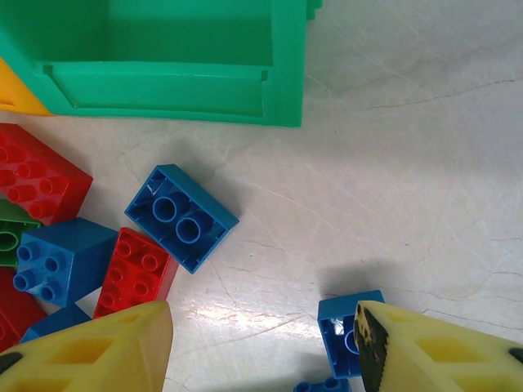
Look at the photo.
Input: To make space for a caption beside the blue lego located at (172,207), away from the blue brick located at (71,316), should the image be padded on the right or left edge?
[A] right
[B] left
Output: A
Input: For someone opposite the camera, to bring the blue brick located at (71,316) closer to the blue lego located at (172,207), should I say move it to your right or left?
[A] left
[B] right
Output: A
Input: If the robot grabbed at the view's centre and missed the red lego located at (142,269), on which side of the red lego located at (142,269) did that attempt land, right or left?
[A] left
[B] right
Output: B
